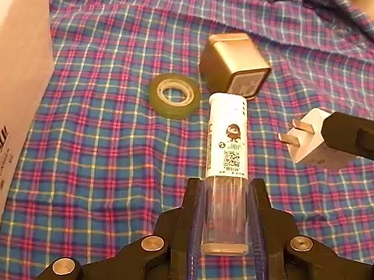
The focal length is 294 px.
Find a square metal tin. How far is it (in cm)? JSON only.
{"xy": [235, 64], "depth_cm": 25.7}
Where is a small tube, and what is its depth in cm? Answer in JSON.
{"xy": [226, 157], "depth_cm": 13.2}
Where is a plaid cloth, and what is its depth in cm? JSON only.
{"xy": [113, 157], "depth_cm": 21.5}
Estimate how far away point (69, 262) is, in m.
0.067
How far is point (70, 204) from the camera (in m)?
0.180
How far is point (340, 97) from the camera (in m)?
0.354
